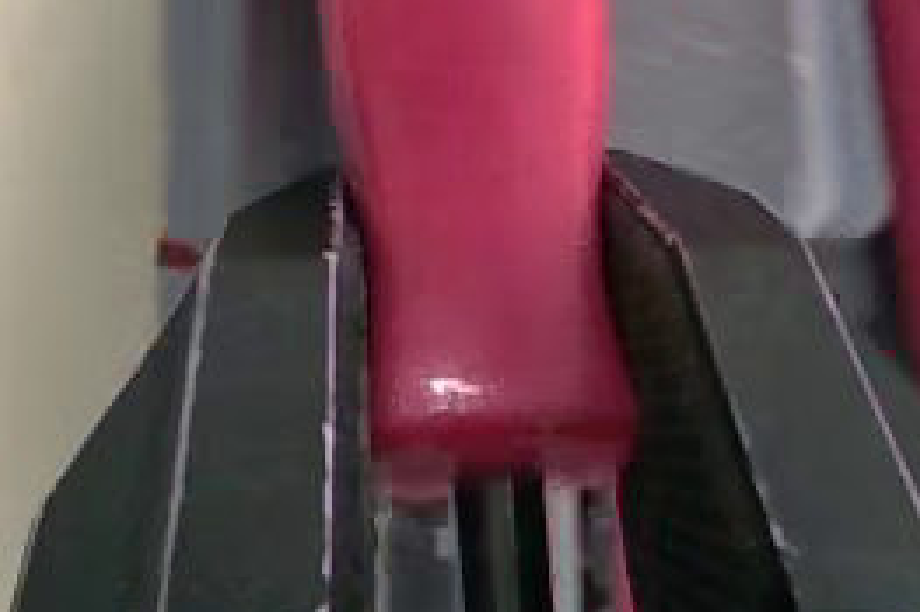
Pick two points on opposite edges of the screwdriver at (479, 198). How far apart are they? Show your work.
Real size ≈ 1.5 cm
Endpoints: (361, 209), (598, 187)
Size in pixels = √((598 − 361)² + (209 − 187)²) = 238 px
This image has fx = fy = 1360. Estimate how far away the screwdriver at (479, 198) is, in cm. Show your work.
Depth = focal length × real size ÷ size in pixels = 1360 × 1.5 ÷ 238 = 8.6 cm
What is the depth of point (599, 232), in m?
0.087
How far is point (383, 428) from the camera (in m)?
0.081
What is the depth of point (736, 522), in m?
0.062
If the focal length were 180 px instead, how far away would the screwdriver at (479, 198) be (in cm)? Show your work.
Depth = focal length × real size ÷ size in pixels = 180 × 1.5 ÷ 238 = 1.1 cm
